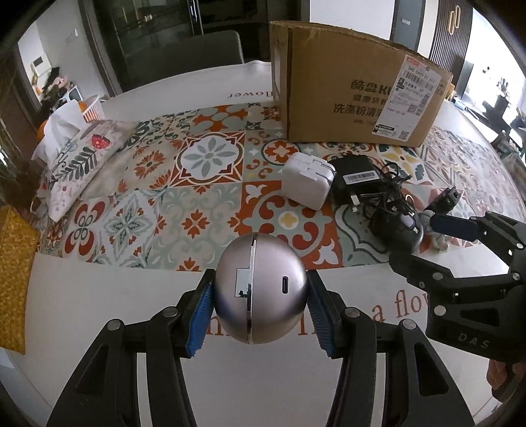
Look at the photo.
quick depth q: does the silver ball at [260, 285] need to go farther from the cam or closer to the cam to get to the cardboard box at [342, 85]?
Answer: farther
Is the silver ball under 80 millimetres across?
Answer: Yes.
Centring the cardboard box at [342, 85] horizontally in the frame: does it need to travel right or left?
Answer: left
The silver ball is the target. Which way does the cardboard box at [342, 85] have to move in the image to reach it, right or left?
Answer: left
Direction in the image for moving the cardboard box at [342, 85] to the silver ball? Answer up or down.
Answer: down
